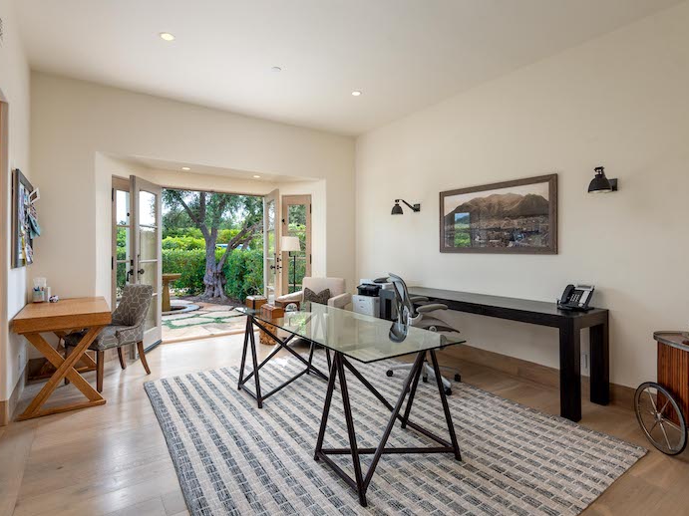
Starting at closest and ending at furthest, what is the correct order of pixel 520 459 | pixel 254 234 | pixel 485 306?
pixel 520 459
pixel 485 306
pixel 254 234

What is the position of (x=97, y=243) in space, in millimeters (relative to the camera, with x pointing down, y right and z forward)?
(-151, -2590, 3973)

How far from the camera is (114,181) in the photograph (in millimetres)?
4328

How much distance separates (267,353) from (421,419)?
228 cm

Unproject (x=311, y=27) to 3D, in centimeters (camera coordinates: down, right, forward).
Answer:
(-180, -26, 299)

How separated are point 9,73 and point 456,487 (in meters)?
3.93

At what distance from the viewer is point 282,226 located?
5.79 m

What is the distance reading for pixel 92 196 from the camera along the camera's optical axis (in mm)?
3920

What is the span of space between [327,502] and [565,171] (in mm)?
3188

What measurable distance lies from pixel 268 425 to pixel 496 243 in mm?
2746

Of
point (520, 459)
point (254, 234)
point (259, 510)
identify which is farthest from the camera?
point (254, 234)

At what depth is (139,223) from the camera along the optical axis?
4.50 m

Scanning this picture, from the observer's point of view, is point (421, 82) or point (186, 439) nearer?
point (186, 439)

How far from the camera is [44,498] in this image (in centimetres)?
187

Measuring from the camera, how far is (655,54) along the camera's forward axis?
112 inches

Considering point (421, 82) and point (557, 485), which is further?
point (421, 82)

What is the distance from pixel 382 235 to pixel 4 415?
14.0 feet

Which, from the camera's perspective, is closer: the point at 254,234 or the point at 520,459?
the point at 520,459

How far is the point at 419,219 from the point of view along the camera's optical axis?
480cm

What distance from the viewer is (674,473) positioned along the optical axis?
2.12 meters

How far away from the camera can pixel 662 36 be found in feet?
9.21

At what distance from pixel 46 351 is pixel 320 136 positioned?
4.14m

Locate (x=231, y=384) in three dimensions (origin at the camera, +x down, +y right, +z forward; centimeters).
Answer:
(114, -102, 344)
